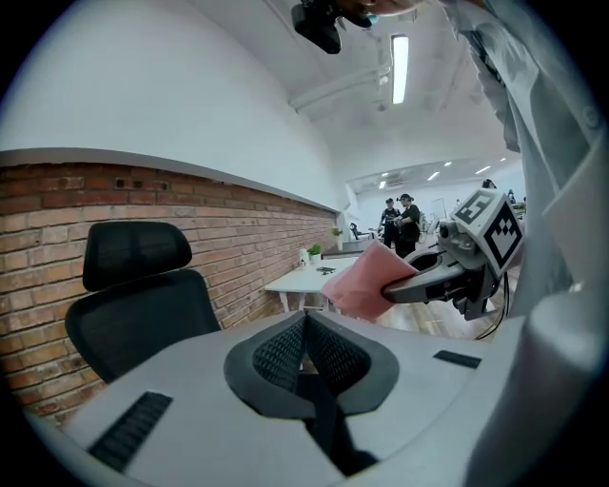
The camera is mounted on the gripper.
1. Estimate the camera's range to the cloth @ 366,280. Use metres. Leave out the unit.
0.16
2. Estimate how far from the lens the spot at 272,296 is. Use metres. Leave out the unit.
1.06
3. Estimate the camera's range to the spot at 322,126. Use metres. Leave out the unit.
2.82
